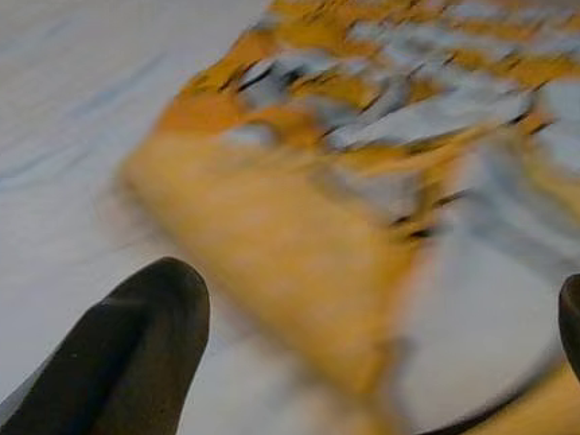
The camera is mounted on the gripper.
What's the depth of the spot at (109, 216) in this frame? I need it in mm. 369 mm
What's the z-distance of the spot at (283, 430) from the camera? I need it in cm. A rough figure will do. 25 cm
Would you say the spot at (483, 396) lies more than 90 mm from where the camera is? yes
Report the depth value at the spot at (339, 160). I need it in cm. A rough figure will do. 37 cm
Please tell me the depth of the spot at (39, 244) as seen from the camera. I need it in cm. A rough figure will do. 34 cm
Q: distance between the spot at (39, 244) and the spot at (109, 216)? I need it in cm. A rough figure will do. 4 cm
